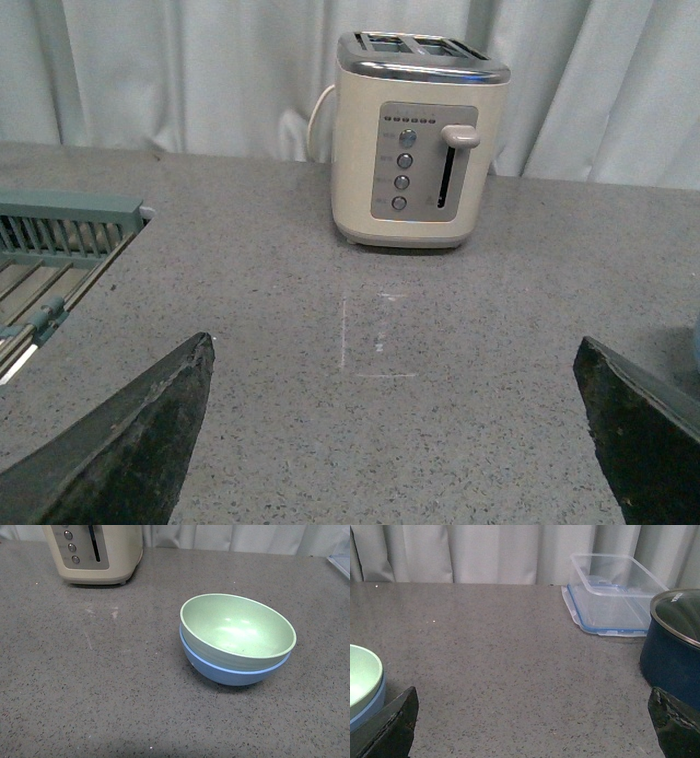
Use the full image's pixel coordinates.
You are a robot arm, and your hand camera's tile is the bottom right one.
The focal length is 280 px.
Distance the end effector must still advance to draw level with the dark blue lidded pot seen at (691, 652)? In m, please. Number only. 0.169
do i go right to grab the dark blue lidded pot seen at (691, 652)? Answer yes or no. yes
